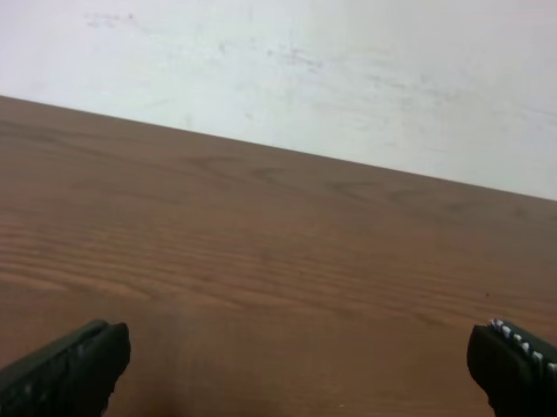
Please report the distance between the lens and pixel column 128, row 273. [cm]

32.5 centimeters

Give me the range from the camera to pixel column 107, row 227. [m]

0.369 meters

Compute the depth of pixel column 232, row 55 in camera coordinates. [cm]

53.5 centimeters

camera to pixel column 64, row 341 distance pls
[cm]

8.1 centimeters

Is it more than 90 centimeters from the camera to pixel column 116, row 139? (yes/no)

no

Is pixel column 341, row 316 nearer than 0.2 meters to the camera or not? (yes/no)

no

